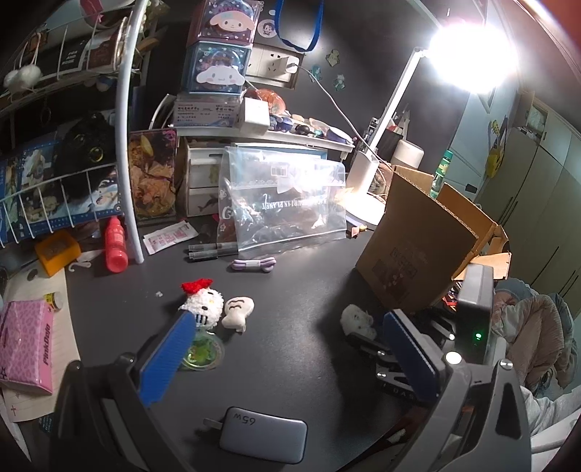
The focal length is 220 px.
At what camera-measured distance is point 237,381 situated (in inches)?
7.33

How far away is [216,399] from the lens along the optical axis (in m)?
0.165

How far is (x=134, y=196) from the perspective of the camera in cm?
28.1

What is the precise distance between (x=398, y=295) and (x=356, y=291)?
6.6cm

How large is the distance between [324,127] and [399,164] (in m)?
0.289

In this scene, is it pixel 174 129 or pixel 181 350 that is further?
pixel 174 129

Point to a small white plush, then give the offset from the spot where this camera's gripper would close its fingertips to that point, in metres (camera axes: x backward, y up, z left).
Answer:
(238, 309), offset (-0.097, -0.033, 0.055)

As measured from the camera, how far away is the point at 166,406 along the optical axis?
0.468 feet

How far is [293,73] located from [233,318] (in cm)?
53.2

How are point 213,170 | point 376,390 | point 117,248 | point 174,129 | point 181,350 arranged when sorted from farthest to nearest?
point 213,170 > point 174,129 > point 117,248 > point 376,390 > point 181,350

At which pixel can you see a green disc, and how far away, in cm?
(200, 354), 18.2 cm

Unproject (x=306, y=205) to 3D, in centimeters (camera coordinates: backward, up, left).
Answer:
(-36.7, 6.7, -2.8)

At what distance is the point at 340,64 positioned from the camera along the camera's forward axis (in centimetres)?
42.9

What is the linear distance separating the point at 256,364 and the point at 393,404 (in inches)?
6.64

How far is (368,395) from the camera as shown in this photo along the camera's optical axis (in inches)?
7.78

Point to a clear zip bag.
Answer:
(283, 203)

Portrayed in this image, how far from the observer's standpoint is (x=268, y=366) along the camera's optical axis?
20.7 cm

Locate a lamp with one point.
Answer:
[367,196]

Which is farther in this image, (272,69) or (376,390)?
(272,69)

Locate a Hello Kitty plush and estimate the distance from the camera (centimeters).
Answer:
(202, 307), 20.7 centimeters

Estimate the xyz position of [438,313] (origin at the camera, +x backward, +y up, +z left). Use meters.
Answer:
(-0.219, -0.082, -0.183)

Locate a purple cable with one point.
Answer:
(254, 263)

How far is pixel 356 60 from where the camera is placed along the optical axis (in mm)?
433
